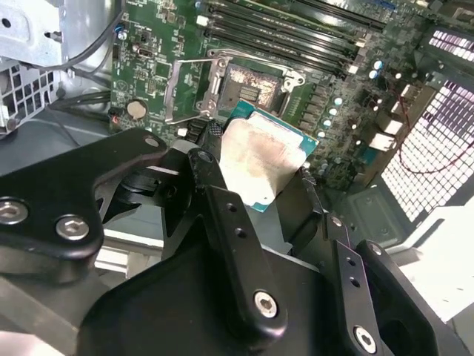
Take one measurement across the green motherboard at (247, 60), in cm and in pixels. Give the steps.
Real size ~ 27.9 cm
Edge pixels: (123, 27), (390, 99)
Size in pixels = sqrt((390 - 123)**2 + (99 - 27)**2) = 277 px
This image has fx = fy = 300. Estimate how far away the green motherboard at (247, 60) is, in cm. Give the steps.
Distance from the camera = focal length * real size / size in pixels = 300 * 27.9 / 277 = 30.2 cm
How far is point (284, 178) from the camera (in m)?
0.15
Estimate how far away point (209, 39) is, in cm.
28.2
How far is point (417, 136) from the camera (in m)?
0.28
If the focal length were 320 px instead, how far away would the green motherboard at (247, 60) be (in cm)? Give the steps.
Distance from the camera = focal length * real size / size in pixels = 320 * 27.9 / 277 = 32.2 cm
